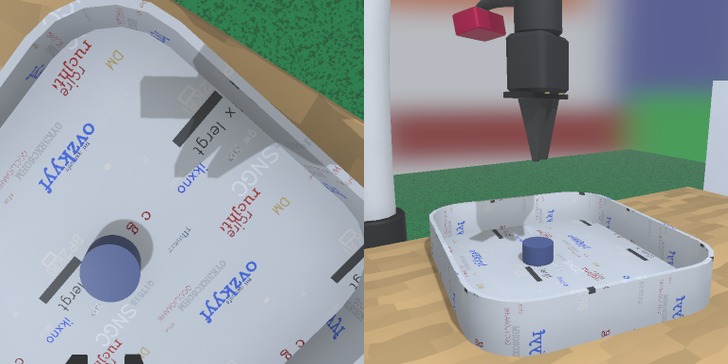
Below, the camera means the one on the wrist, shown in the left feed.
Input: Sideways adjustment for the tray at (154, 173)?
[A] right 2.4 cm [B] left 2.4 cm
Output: A
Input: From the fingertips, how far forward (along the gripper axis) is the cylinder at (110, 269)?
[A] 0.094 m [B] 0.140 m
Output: A
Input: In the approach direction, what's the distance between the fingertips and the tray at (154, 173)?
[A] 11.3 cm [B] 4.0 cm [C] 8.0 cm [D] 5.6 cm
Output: A
